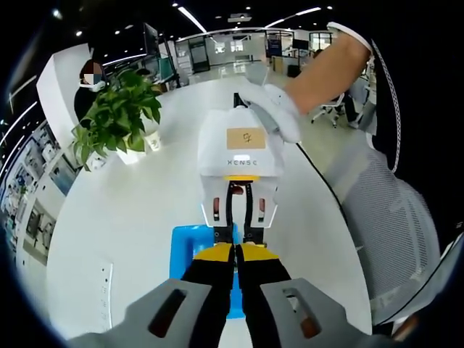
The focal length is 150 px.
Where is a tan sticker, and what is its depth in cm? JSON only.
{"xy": [241, 138], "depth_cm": 9.7}
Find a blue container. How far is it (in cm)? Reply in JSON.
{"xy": [191, 239], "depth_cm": 28.8}
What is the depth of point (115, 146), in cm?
34.1
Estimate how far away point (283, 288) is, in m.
0.050
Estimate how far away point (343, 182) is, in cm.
32.1
